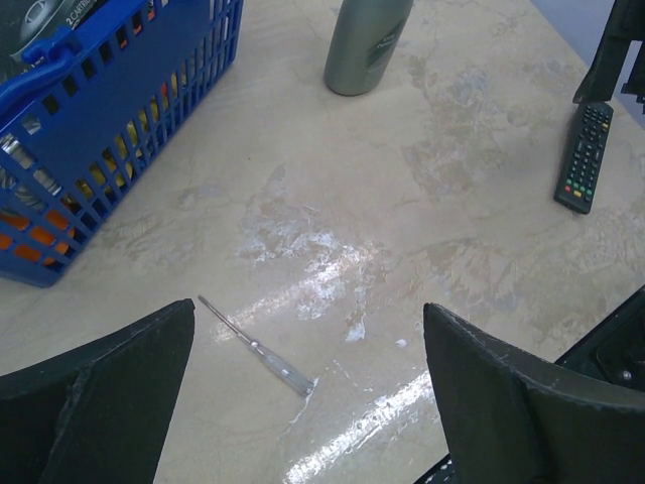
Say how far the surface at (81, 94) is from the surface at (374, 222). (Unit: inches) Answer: 11.4 in
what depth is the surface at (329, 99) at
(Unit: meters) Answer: 0.483 m
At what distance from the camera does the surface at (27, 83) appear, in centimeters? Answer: 19.1 cm
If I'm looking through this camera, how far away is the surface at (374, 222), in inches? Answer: 17.2 in
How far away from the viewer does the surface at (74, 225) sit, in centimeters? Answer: 31.9 cm
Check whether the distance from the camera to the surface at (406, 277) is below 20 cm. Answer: No
